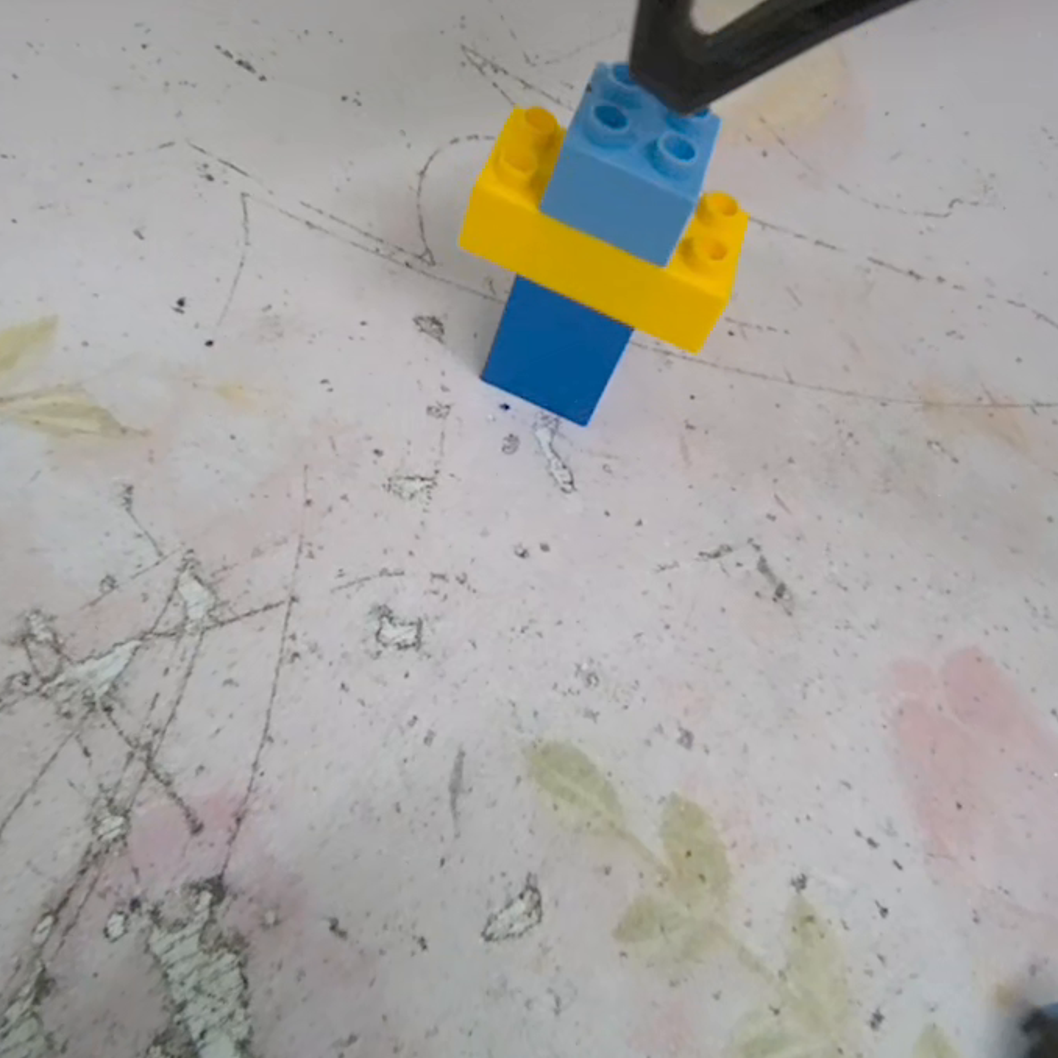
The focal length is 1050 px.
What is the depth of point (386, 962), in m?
0.20
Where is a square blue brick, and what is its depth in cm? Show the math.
Location: (628, 183)
Endpoints: (566, 131), (702, 194)
Span in the image = sqrt((702 - 566)^2 + (194 - 131)^2) = 150 px
Real span: about 3.2 cm
Depth = focal length * real span / span in the image = 1050 * 3.2 / 150 = 22.4 cm
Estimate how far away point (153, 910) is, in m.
0.20
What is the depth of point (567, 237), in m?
0.24
